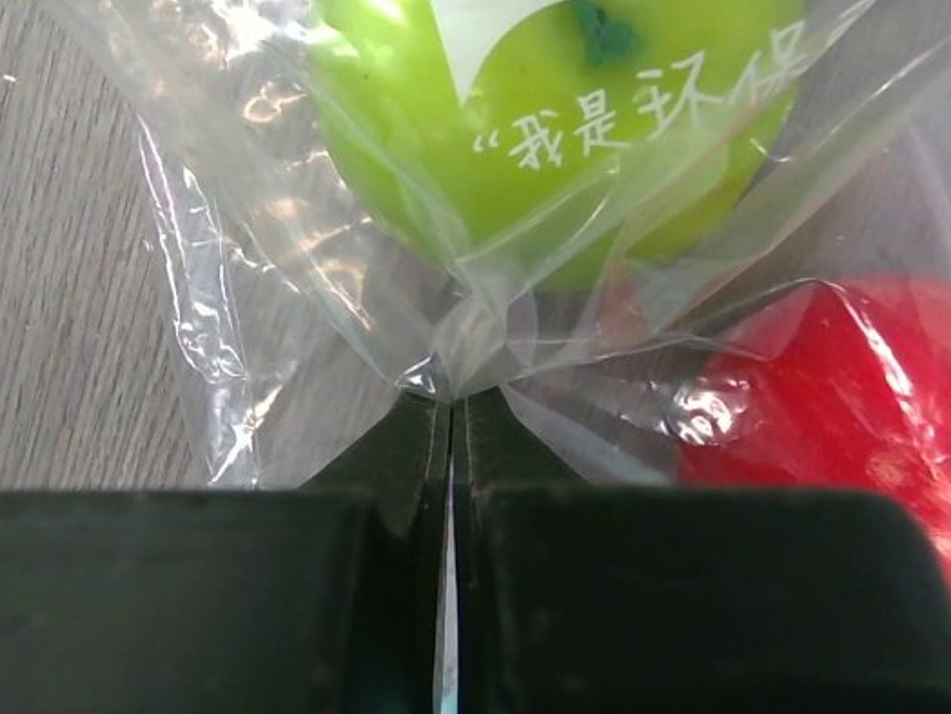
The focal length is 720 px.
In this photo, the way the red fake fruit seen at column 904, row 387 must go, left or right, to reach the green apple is left.
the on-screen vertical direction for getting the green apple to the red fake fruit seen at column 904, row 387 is down
